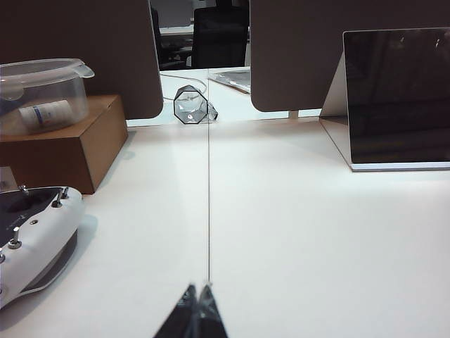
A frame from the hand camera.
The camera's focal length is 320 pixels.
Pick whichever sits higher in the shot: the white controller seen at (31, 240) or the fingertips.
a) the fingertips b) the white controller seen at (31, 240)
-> b
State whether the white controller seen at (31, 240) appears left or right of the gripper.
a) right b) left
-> b
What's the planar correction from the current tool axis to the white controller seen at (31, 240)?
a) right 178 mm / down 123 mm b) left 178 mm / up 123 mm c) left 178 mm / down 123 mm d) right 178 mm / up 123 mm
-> c
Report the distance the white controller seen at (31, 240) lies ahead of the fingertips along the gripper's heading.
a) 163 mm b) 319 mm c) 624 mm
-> a
